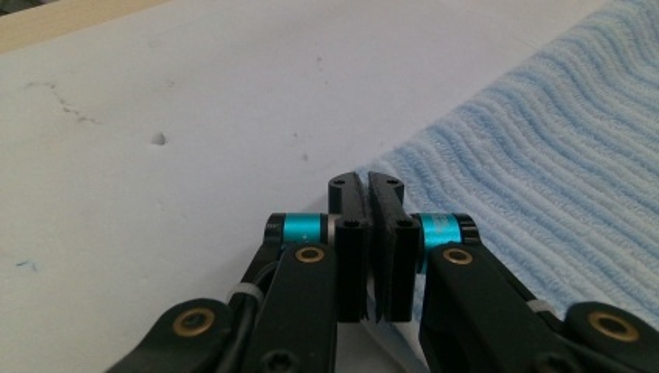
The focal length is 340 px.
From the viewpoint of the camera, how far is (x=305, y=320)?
0.053 meters

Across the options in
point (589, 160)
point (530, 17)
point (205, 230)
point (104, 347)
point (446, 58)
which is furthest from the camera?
point (530, 17)

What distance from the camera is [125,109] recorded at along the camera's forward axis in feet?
0.463

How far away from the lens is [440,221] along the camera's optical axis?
0.262 ft

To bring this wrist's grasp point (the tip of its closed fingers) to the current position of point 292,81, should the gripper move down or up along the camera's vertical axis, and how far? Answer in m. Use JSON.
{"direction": "up", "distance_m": 0.055}

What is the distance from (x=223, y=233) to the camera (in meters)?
0.113

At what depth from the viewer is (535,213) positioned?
0.407 feet

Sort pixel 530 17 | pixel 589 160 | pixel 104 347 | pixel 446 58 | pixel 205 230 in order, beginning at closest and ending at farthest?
1. pixel 104 347
2. pixel 205 230
3. pixel 589 160
4. pixel 446 58
5. pixel 530 17

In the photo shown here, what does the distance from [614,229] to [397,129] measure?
0.289ft

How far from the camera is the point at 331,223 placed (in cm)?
8.3

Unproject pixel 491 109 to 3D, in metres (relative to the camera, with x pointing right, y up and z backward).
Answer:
(0.073, 0.034, -0.150)

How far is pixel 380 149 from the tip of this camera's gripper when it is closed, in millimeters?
34

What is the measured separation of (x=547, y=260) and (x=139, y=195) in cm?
14.4

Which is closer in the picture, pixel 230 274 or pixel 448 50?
pixel 230 274

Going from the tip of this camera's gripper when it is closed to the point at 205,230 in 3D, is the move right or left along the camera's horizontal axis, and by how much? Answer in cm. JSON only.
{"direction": "left", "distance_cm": 5.2}

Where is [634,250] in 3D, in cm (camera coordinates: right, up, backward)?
(10.8, -2.3, -11.7)

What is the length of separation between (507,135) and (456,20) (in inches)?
3.61

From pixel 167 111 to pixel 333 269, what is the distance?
0.373ft

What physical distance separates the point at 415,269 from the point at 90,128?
136 millimetres

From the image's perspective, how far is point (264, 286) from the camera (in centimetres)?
6.9

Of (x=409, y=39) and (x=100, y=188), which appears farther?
(x=409, y=39)

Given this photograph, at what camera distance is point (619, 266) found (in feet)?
0.372

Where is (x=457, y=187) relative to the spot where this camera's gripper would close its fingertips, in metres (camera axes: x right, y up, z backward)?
(0.033, 0.006, -0.002)

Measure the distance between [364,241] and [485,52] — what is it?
154 mm

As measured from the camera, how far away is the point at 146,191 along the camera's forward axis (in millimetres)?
120

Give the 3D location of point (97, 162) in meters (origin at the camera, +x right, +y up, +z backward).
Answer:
(-0.087, 0.009, -0.125)

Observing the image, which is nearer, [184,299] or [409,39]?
[184,299]
